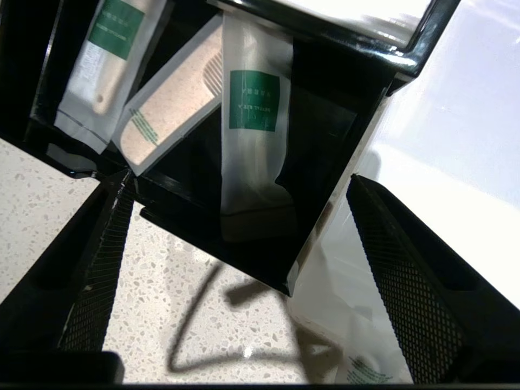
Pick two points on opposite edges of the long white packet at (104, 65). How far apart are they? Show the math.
Actual size ≈ 3.7 cm
Opposite edges: (78, 55), (134, 77)
Size in the image = sqrt((134 - 78)^2 + (77 - 55)^2) = 60 px
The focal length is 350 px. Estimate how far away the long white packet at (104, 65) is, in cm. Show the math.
Depth = focal length * actual size / size in the image = 350 * 3.7 / 60 = 21.6 cm
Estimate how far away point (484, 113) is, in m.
0.190
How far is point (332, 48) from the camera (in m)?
0.140
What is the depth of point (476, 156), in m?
0.192
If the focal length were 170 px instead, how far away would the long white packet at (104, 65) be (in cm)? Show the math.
Depth = focal length * actual size / size in the image = 170 * 3.7 / 60 = 10.5 cm
